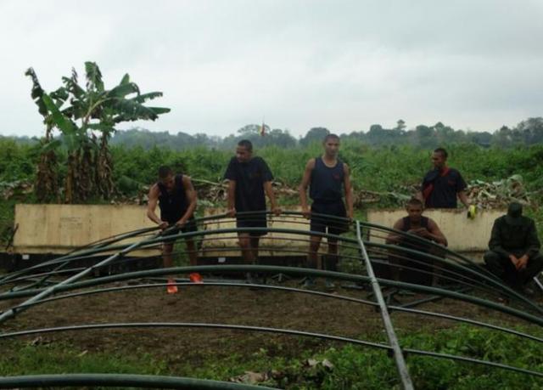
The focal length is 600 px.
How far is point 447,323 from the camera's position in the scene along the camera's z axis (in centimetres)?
633

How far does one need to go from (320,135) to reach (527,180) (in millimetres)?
26122

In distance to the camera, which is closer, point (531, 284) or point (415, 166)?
point (531, 284)

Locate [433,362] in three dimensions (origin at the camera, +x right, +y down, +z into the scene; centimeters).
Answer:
(123, 127, 455)

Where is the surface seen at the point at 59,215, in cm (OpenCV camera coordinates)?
(-331, 32, 935)

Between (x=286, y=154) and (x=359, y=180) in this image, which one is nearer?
(x=359, y=180)

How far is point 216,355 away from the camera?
5.28 meters

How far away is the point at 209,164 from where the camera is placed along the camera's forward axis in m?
17.2

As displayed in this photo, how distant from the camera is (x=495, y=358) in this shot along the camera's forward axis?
4.80 metres

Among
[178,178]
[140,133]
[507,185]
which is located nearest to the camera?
[178,178]

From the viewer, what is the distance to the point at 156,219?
23.3 ft

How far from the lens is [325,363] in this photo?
4660mm

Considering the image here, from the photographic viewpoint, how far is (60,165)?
47.7 feet

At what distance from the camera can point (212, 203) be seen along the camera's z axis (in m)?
14.1

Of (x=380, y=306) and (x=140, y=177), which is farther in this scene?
(x=140, y=177)

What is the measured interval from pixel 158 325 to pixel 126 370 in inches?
88.2

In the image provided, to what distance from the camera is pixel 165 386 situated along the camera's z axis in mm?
1728

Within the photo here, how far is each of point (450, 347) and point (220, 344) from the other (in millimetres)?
2070

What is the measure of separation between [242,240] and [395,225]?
195 centimetres

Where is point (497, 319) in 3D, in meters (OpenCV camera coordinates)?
(2.47, 1.36, 6.55)

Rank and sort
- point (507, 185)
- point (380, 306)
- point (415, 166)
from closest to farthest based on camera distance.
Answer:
1. point (380, 306)
2. point (507, 185)
3. point (415, 166)

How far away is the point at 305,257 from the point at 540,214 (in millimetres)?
6509

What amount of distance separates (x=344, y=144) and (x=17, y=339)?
1660 centimetres
